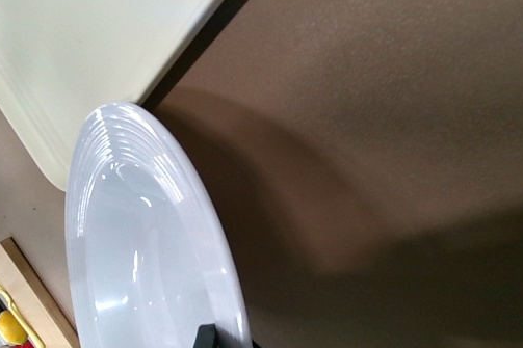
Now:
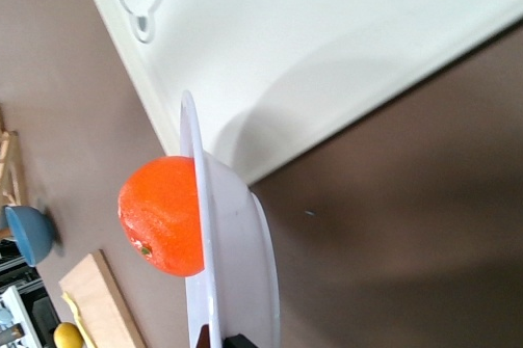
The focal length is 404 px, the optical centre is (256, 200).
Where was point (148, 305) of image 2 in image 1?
[63, 292]
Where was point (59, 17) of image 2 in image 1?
out of view
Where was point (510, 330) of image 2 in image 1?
[350, 316]
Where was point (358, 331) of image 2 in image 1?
hidden
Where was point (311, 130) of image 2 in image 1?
[130, 98]
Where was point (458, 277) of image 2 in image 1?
[295, 261]
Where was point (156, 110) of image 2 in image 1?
out of view
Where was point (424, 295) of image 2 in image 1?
[271, 280]
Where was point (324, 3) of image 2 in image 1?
out of view
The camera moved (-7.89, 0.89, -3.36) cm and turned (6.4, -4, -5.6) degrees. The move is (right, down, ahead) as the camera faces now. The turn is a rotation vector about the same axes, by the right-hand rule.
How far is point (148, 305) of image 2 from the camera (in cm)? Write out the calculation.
Match in image 1: (63, 292)
Lens distortion: small
With the camera's turn undone = (63, 292) rotated by (-6.4, 4, 5.6) degrees = (81, 319)
Disparity in x = 81 − 148 = -67 px
Pixels from centre = 81 − 256 = -175 px
Depth = (focal length × move right − pixels from centre × move ahead) / disparity = (404 × (-7.89) − (-175) × (-3.36)) / (-67) = (-3187.56 − 588) / (-67) = -3775.56 / (-67) = 56.4 cm
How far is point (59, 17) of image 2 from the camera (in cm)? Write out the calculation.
Match in image 1: out of view, so can't triangulate
Depth by eye ≈ 47.9 cm
